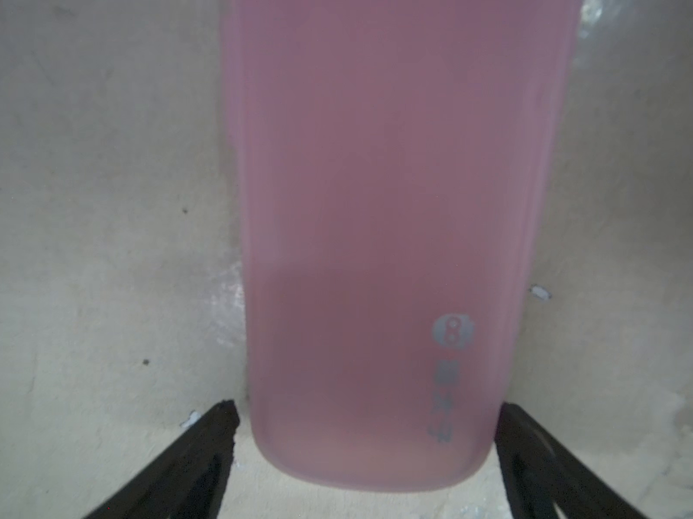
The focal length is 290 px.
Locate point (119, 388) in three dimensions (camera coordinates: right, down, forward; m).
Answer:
(-0.084, 0.045, 0.114)

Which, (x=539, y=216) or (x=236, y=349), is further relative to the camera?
(x=236, y=349)

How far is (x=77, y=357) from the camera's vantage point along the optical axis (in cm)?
11.2

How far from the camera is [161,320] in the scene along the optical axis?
0.106 metres

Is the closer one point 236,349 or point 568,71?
point 568,71

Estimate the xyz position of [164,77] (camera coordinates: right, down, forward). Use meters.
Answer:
(-0.051, -0.048, 0.086)

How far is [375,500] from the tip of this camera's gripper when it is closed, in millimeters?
47

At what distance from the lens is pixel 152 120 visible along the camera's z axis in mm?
90

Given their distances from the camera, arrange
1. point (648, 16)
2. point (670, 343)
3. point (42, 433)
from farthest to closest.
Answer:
point (42, 433)
point (670, 343)
point (648, 16)

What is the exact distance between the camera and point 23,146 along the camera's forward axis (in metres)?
0.095

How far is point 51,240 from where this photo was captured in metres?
0.102

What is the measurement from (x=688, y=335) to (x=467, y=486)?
0.304ft

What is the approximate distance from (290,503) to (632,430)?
0.135 meters

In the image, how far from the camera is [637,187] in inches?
3.19

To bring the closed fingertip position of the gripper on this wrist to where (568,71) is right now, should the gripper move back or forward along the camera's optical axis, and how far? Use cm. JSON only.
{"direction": "back", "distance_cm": 1.9}

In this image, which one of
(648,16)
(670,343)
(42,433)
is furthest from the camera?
(42,433)

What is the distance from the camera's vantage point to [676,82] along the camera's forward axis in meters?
0.074

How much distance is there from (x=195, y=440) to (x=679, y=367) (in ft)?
0.511

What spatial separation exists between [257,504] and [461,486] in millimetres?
83

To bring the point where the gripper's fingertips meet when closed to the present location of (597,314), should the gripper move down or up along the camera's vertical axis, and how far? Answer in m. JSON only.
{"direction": "up", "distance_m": 0.033}

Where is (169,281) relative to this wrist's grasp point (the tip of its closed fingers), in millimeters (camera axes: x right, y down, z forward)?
(-66, -43, 7)

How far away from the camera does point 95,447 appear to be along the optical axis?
12.2 cm

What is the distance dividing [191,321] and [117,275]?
27 mm

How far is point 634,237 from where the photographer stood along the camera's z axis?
0.277 feet

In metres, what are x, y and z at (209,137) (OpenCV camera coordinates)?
(-0.040, -0.034, 0.089)

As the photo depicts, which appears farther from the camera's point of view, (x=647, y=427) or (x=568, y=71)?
(x=647, y=427)
